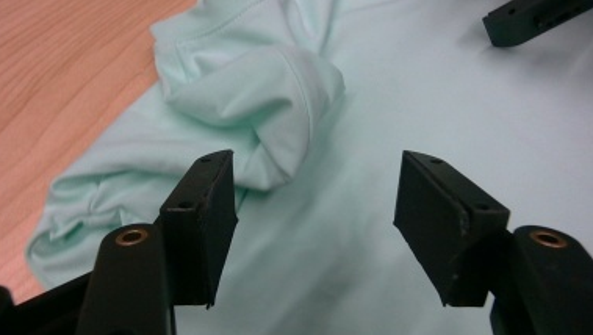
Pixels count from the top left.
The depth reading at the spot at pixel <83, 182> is 0.112 metres.
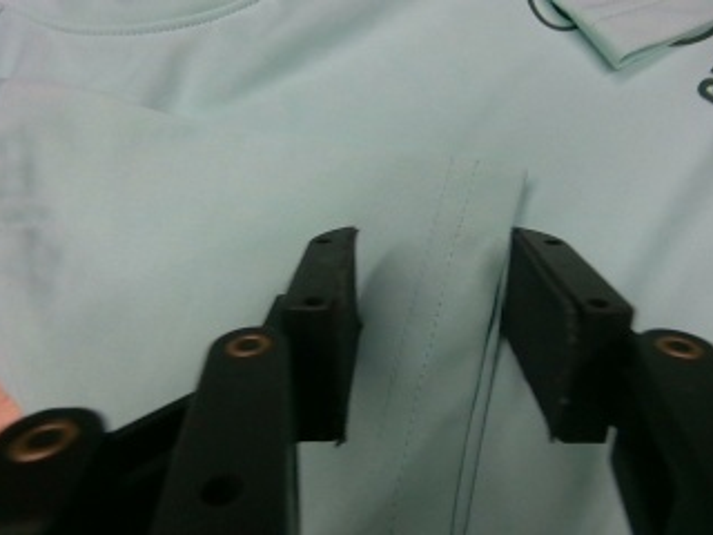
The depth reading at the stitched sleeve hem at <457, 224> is 0.104 metres.
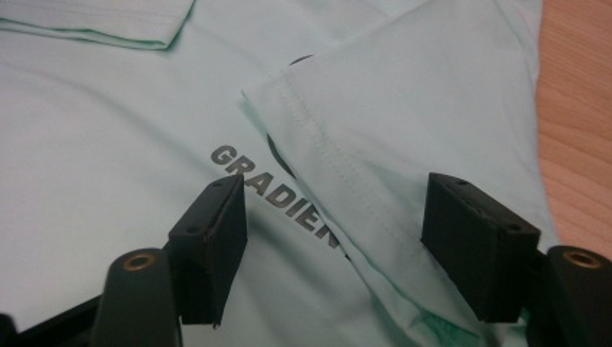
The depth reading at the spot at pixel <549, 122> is 0.132 metres.
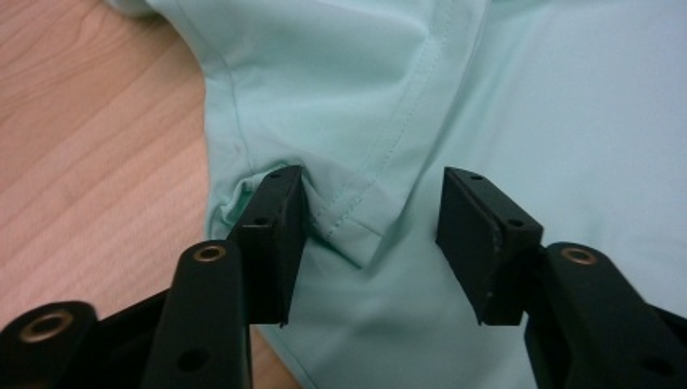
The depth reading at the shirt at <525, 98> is 0.119 metres.
